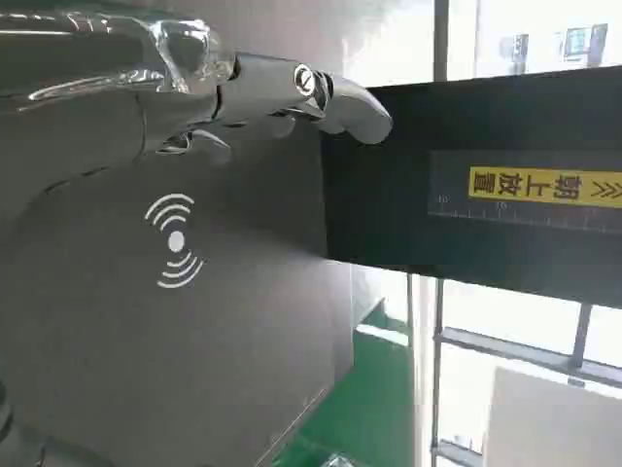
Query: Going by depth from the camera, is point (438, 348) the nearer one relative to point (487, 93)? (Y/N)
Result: N
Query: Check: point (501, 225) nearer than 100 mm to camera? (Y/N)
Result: N
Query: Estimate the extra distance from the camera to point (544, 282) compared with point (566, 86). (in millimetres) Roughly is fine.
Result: Around 40 mm
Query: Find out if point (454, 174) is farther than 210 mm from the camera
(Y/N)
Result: Y
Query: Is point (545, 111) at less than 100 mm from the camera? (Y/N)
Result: N
